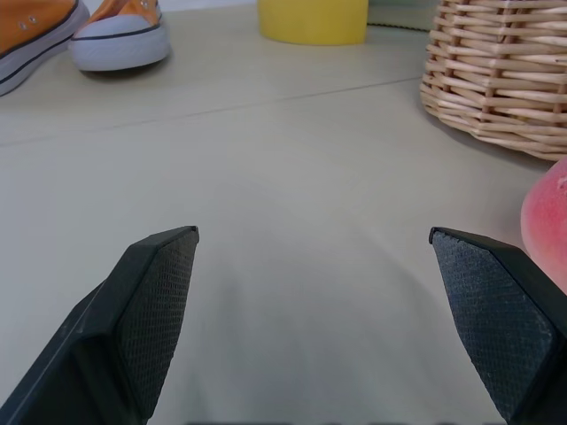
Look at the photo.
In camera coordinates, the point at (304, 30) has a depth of 406 mm.
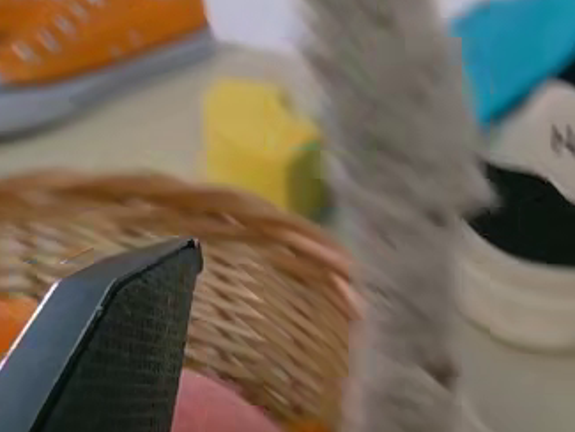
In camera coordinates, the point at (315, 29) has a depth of 77 mm.
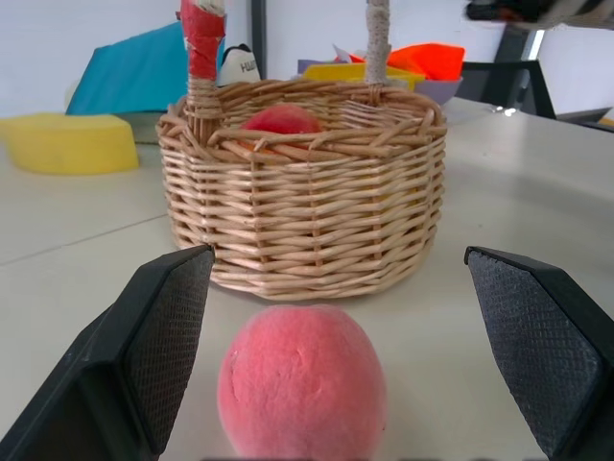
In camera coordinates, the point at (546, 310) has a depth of 69 mm.
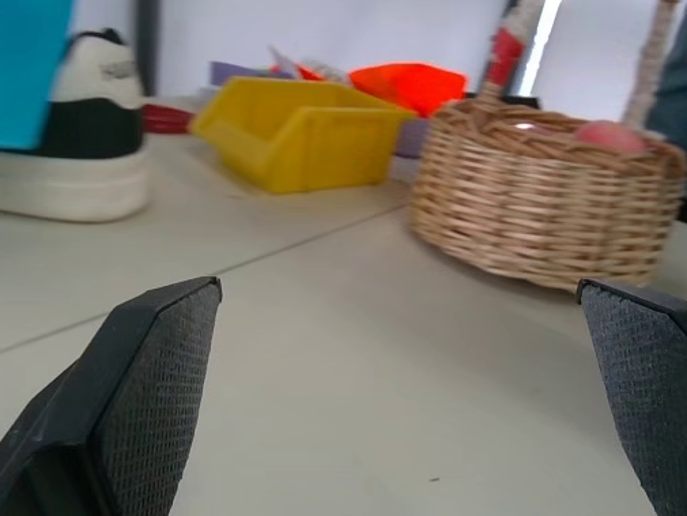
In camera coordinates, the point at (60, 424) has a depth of 59 mm.
